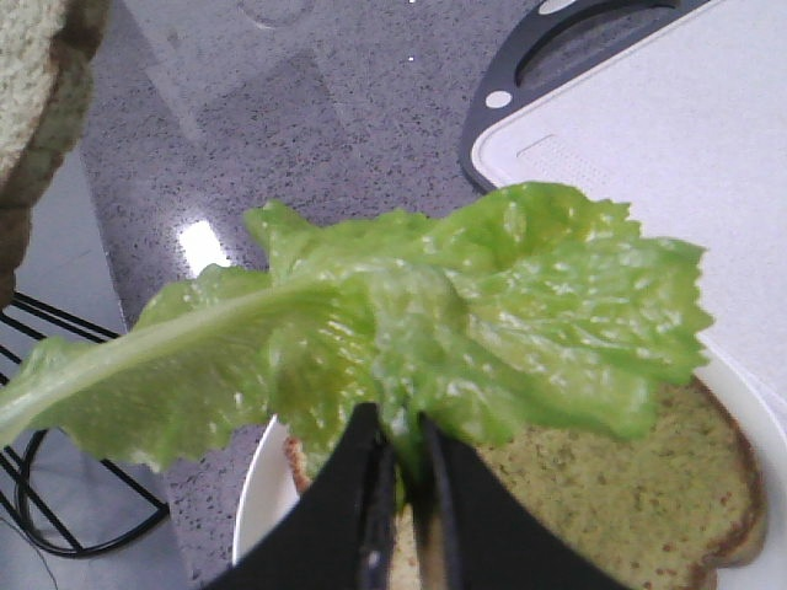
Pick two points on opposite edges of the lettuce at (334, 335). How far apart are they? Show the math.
Real span ≈ 14.6 cm
Edges: (30, 356), (702, 311)
Apparent span = √((702 − 30)² + (356 − 311)²) = 674 px
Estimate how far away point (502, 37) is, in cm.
42.3
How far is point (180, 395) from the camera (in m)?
0.138
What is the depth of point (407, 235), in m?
0.142
